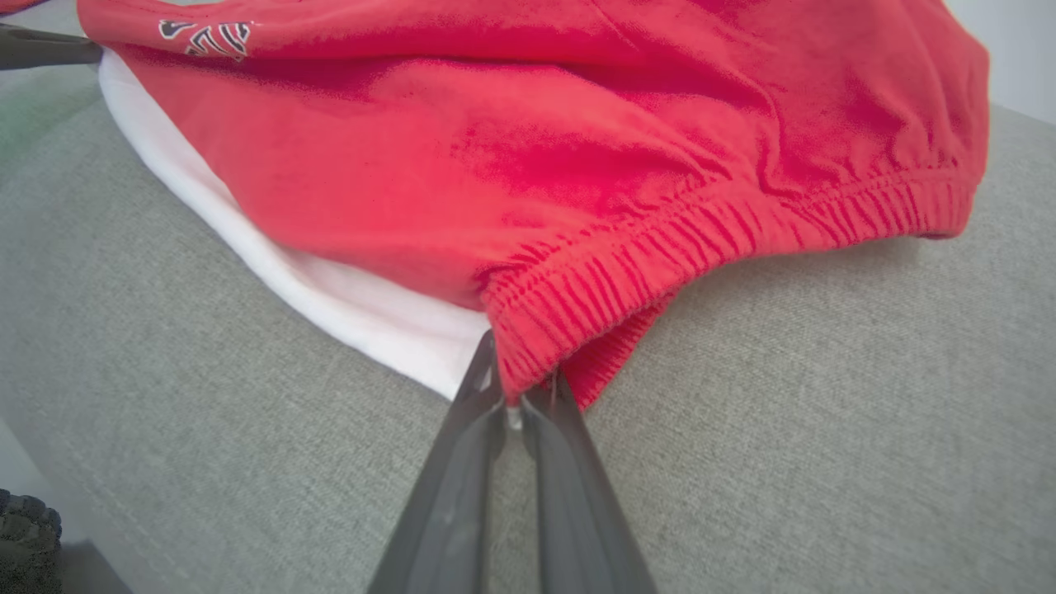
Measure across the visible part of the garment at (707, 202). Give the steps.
Physical span ~ 22.9 cm
Edges: (238, 202), (971, 202)
Span in the image = 971 - 238 = 733 px
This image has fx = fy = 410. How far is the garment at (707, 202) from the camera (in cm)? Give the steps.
Distance = focal length * physical span / span in the image = 410 * 22.9 / 733 = 12.8 cm
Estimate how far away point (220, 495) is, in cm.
10.2
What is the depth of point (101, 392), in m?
0.11
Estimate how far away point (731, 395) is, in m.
0.11
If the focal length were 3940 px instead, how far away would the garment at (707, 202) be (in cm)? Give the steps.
Distance = focal length * physical span / span in the image = 3940 * 22.9 / 733 = 123.1 cm
